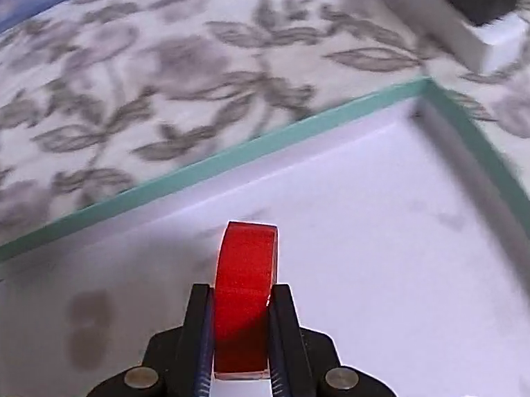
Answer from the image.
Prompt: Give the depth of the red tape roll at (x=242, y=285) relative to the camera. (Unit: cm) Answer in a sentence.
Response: The estimated depth of the red tape roll at (x=242, y=285) from the camera is 11.3 centimeters.

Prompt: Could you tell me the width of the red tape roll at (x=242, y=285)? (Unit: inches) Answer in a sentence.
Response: The real-world width of the red tape roll at (x=242, y=285) is close to 0.6 inches.

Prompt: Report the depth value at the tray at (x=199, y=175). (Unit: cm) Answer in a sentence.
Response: The tray at (x=199, y=175) is at a depth of 21.8 centimeters.

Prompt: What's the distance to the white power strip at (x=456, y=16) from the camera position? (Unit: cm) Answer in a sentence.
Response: The white power strip at (x=456, y=16) lies at roughly 23.7 centimeters from the camera.

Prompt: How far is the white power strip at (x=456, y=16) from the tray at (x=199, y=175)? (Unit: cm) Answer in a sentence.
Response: Between the white power strip at (x=456, y=16) and the tray at (x=199, y=175), the distance is 19.5 centimeters.

